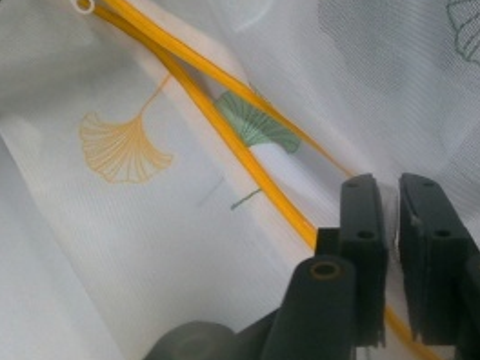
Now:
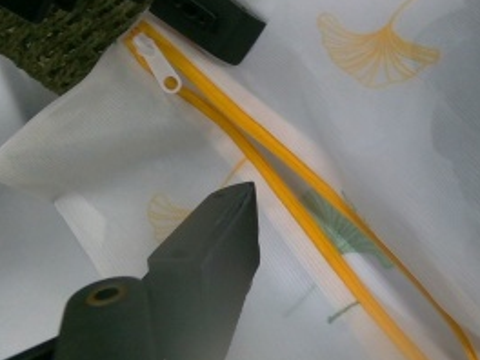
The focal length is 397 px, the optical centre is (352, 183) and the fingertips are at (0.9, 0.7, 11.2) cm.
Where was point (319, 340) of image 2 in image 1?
[222, 224]
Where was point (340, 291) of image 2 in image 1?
[246, 181]
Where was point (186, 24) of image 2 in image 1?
out of view
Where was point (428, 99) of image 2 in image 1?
out of view
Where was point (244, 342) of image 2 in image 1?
[159, 231]
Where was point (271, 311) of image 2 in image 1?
[185, 204]
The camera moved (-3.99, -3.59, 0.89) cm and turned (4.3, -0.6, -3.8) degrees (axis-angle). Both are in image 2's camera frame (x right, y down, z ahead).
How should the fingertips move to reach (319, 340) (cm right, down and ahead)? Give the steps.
Match in image 1: (222, 224)
Lens distortion: small
Corrected for the turn = (222, 224) rotated by (-4.3, 0.6, 3.8) degrees = (222, 246)
Shift in x = 222 - 319 = -97 px
Pixels from centre = 222 - 352 = -130 px
Depth = (focal length * move right - pixels from centre * move ahead) / shift = (397 * (-3.99) - (-130) * 0.89) / (-97) = (-1584.03 - (-115.7)) / (-97) = -1468.33 / (-97) = 15.1 cm
Right of the camera = (x - centre x) * depth / focal length = (319 - 352) * 15.1 / 397 = -1.3 cm
Down from the camera = (y - centre y) * depth / focal length = (340 - 183) * 15.1 / 397 = 6.0 cm
From the fingertips = (right, down, depth) - fingertips = (-1.3, 6.0, 15.1) - (0.9, 0.7, 11.2) = (-2.2, 5.3, 3.9) cm
Between the fingers? no
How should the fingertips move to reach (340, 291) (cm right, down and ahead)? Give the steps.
Match in image 1: (246, 181)
Lens distortion: small
Corrected for the turn = (246, 181) rotated by (-4.3, 0.6, 3.8) degrees = (250, 204)
Shift in x = 250 - 340 = -90 px
Pixels from centre = 250 - 352 = -102 px
Depth = (focal length * move right - pixels from centre * move ahead) / shift = (397 * (-3.99) - (-102) * 0.89) / (-90) = (-1584.03 - (-90.78)) / (-90) = -1493.25 / (-90) = 16.6 cm
Right of the camera = (x - centre x) * depth / focal length = (340 - 352) * 16.6 / 397 = -0.5 cm
Down from the camera = (y - centre y) * depth / focal length = (291 - 183) * 16.6 / 397 = 4.5 cm
From the fingertips = (right, down, depth) - fingertips = (-0.5, 4.5, 16.6) - (0.9, 0.7, 11.2) = (-1.4, 3.8, 5.4) cm
Between the fingers? no
